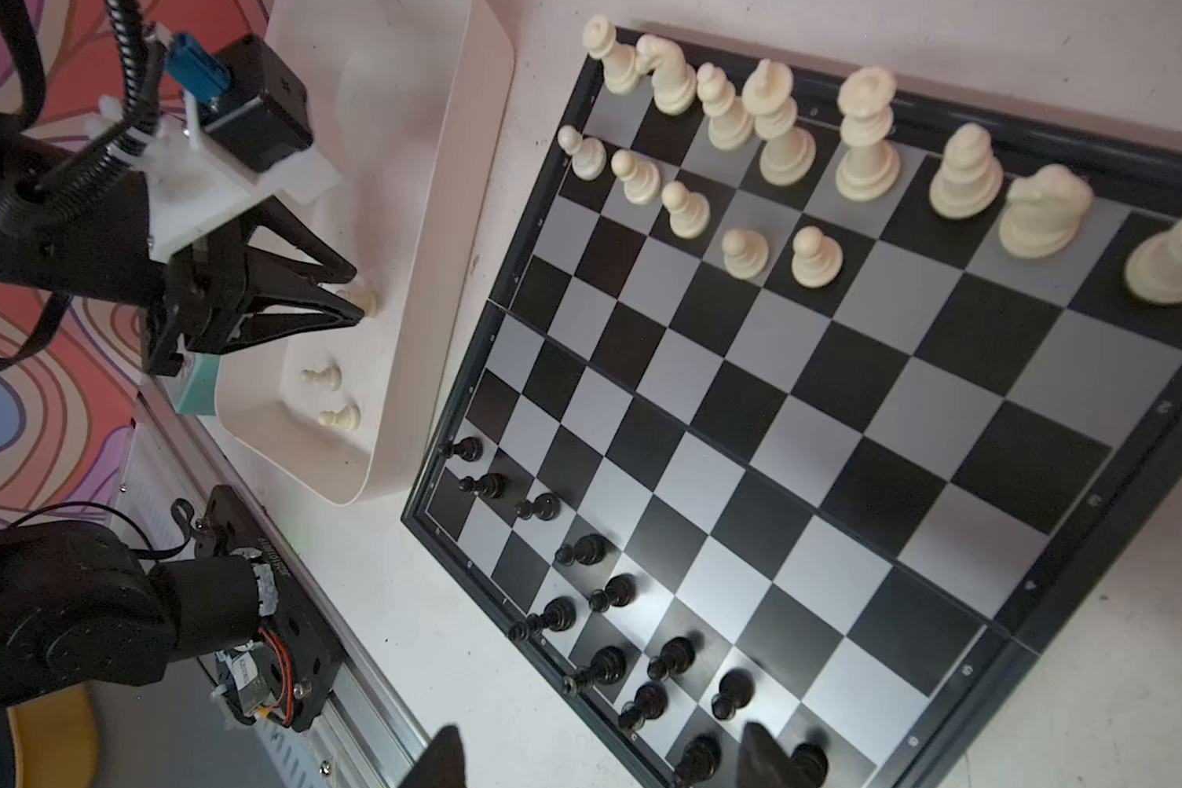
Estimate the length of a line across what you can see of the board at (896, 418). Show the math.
Real size ≈ 24.9 cm
Opposite edges: (551, 149), (1099, 576)
Size in pixels = √((1099 − 551)² + (576 − 149)²) = 695 px
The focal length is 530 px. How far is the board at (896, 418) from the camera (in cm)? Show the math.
Distance = focal length × real size ÷ size in pixels = 530 × 24.9 ÷ 695 = 19.0 cm
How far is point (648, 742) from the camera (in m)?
0.214
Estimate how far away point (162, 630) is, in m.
0.319
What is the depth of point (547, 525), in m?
0.243
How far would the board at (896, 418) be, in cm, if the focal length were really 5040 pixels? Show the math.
Distance = focal length × real size ÷ size in pixels = 5040 × 24.9 ÷ 695 = 180.6 cm
